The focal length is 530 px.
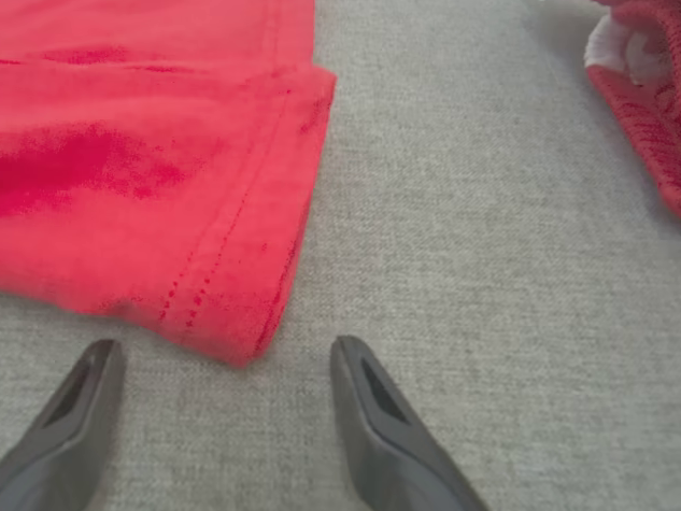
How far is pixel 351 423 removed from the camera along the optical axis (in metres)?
0.090

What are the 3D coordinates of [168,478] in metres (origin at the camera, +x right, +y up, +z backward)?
(-0.029, -0.038, -0.084)

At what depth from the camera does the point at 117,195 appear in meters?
0.124

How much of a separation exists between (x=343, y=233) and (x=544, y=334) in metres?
0.049

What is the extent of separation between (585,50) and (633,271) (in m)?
0.090

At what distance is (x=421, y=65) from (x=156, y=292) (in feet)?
0.417

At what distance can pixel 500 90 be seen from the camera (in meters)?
0.187

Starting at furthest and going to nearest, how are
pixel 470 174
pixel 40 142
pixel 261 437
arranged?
pixel 470 174 > pixel 40 142 > pixel 261 437

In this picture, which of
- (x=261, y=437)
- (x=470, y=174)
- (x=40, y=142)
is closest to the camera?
(x=261, y=437)

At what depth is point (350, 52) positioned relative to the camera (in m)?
0.192

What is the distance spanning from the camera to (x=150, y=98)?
14.3 cm

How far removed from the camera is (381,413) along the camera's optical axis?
0.088 meters

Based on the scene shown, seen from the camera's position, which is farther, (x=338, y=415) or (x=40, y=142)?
(x=40, y=142)

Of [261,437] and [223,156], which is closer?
[261,437]

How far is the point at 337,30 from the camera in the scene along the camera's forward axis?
20.3 cm

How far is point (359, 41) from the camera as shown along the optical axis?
0.199 meters

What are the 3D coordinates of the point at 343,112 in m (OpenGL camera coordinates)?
(0.000, 0.041, -0.166)

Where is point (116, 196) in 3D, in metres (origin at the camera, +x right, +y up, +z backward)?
(-0.053, 0.015, -0.124)

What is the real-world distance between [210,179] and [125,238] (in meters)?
0.027

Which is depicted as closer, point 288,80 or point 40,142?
point 40,142

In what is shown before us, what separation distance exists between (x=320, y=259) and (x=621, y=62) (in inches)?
5.04

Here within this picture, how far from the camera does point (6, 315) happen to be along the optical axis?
0.102m
